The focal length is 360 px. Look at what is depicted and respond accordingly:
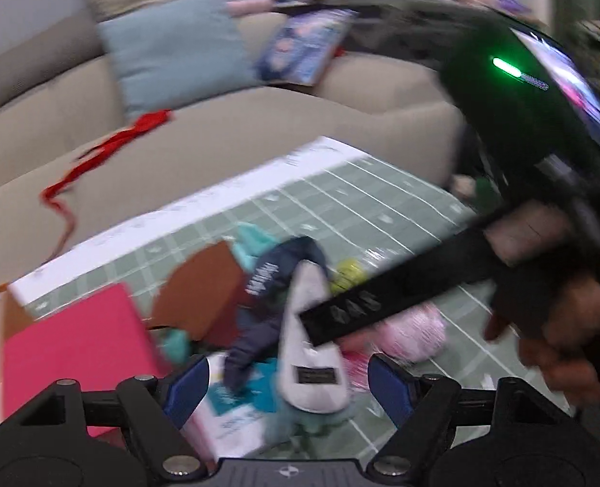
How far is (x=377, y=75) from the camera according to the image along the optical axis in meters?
0.91

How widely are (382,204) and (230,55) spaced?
831 millimetres

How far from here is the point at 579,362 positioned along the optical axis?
110mm

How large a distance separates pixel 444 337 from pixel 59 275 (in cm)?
50.1

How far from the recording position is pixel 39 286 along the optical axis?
0.42 metres

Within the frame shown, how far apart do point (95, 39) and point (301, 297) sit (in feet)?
3.86

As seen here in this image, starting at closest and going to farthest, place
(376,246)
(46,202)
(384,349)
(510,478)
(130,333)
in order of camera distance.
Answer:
(510,478), (130,333), (384,349), (376,246), (46,202)

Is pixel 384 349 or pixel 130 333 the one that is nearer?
pixel 130 333

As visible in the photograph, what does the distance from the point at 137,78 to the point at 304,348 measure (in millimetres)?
993

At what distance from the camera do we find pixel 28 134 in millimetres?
865

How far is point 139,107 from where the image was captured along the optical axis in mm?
916

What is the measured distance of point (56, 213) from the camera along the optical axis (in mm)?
602

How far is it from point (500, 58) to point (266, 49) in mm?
1210

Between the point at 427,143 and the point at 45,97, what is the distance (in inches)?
45.97

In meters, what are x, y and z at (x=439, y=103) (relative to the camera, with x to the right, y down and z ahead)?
(0.391, -0.398, 0.903)

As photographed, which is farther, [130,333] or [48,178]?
[48,178]

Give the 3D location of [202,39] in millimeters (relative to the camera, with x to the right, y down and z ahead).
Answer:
(-299, -651, 971)

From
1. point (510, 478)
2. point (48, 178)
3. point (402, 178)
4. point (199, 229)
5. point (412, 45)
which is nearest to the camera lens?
point (510, 478)

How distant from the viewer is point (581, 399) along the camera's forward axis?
11.1cm

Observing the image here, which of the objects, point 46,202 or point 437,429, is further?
point 46,202

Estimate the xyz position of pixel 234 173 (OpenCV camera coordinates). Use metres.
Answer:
(-0.114, -0.126, 0.622)

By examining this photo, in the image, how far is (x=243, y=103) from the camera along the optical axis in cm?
92.6

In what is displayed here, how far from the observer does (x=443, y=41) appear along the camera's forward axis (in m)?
1.46
